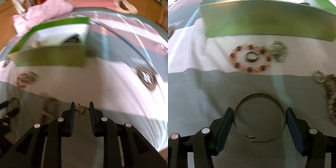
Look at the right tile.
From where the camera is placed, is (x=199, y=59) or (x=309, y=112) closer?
(x=309, y=112)

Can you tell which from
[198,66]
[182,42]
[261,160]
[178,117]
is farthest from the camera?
[182,42]

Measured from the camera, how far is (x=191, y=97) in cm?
14.0

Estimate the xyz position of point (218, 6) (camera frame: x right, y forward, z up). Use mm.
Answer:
(-53, 133, 115)

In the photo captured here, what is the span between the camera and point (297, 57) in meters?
0.169

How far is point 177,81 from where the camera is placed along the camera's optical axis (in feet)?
0.496

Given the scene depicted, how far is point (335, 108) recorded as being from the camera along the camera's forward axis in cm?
12.8

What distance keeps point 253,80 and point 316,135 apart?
106 millimetres

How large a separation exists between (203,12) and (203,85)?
0.378 ft

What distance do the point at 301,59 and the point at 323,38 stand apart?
0.093 meters

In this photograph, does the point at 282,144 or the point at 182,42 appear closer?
the point at 282,144

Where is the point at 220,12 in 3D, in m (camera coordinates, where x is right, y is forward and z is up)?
(-0.052, 0.144, 0.110)

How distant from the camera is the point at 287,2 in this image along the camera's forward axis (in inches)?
5.00

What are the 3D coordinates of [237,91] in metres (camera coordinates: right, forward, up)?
(-0.019, 0.145, -0.010)

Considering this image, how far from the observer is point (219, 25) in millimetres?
167

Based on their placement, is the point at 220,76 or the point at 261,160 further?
the point at 220,76

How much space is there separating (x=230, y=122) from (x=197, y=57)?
0.125 m

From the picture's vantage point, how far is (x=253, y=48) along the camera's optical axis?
17.5cm

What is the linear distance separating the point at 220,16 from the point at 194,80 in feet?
0.357

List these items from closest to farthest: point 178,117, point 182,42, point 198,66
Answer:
point 178,117
point 198,66
point 182,42

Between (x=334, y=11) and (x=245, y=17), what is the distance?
7.94 inches

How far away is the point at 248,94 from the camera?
142 millimetres

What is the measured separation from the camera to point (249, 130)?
12.3 cm
